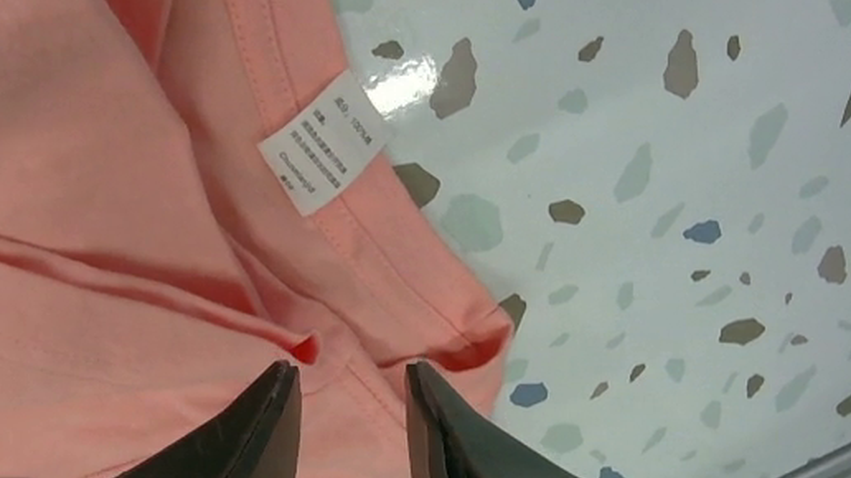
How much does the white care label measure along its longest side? 3.5 cm
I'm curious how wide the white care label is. 2.4 cm
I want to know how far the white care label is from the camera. 18.3 cm
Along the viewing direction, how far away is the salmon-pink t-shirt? 17.8 cm
